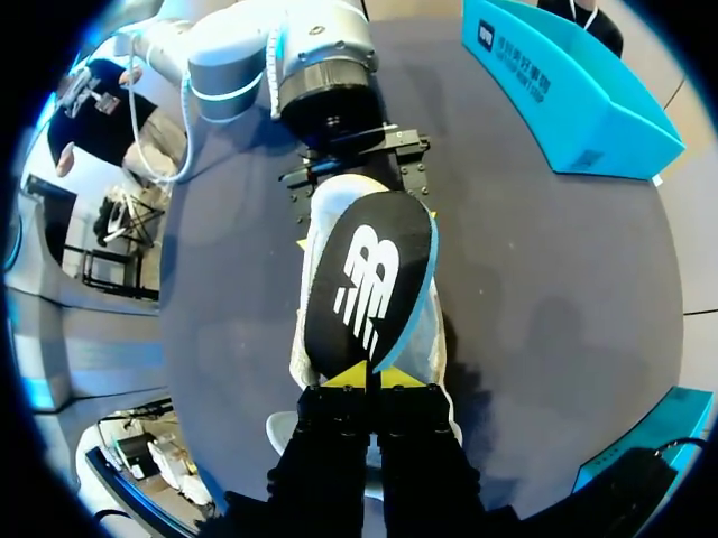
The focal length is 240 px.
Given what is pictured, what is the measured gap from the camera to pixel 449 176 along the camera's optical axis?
0.238 meters

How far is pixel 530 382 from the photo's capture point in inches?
7.43

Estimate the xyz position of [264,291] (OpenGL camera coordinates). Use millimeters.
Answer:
(-128, -19, -252)

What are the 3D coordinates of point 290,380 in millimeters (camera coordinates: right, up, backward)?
(-94, -116, -231)

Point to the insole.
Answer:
[366, 279]

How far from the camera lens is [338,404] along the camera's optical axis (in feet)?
0.261

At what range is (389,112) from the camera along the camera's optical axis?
0.873 feet

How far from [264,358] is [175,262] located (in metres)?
0.244

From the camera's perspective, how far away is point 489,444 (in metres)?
0.184

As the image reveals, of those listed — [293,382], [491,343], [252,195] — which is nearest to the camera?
[491,343]

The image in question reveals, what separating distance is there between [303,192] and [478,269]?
17.9 centimetres

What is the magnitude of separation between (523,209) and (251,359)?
357 millimetres

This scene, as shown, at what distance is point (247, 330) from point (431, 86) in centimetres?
42.4

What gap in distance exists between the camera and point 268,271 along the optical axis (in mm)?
255

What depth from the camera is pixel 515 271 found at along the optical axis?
0.210 metres

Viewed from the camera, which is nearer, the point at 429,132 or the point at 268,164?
the point at 429,132

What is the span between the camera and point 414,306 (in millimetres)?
97

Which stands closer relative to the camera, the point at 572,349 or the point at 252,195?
the point at 572,349
